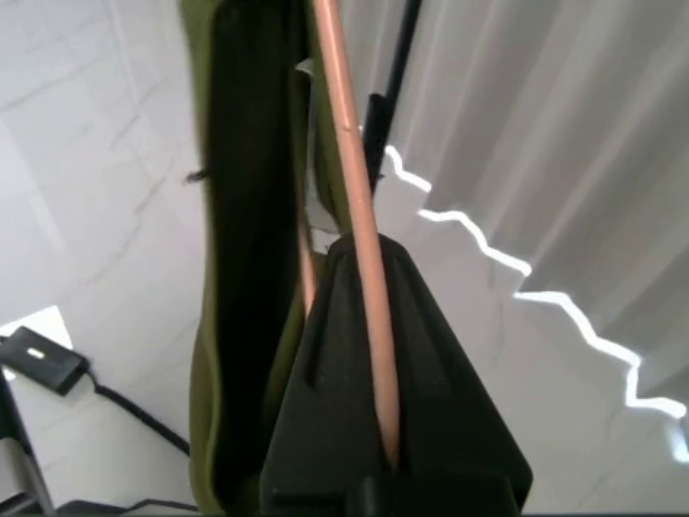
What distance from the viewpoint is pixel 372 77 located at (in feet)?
5.28

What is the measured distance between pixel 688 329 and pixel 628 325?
143 mm

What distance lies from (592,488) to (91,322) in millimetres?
1276

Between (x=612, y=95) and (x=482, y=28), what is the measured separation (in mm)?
374

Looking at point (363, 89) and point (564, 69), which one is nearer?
point (564, 69)

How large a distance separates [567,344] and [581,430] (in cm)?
24.6

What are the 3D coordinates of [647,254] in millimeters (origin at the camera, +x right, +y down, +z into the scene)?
(715, -11, 1130)

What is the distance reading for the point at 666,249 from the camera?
1.09 meters

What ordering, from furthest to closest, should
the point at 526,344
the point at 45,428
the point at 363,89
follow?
the point at 363,89 → the point at 526,344 → the point at 45,428

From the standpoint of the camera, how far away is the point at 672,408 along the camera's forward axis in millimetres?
1207

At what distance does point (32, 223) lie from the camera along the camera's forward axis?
1299mm

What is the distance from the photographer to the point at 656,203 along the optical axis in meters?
1.07

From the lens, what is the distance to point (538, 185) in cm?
130.3

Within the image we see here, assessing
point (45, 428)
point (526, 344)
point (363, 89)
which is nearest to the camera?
point (45, 428)

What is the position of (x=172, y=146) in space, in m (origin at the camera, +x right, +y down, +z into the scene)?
(-0.607, -0.396, 1.623)

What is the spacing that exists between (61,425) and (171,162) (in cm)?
90.7

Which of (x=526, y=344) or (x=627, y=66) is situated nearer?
(x=627, y=66)

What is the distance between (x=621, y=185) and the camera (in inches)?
43.87

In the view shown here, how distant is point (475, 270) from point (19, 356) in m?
1.25

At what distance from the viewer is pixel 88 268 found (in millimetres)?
1249

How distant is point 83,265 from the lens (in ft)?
4.11

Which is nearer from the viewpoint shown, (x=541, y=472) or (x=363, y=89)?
(x=541, y=472)

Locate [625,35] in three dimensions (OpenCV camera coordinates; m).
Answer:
(0.576, -0.458, 0.976)
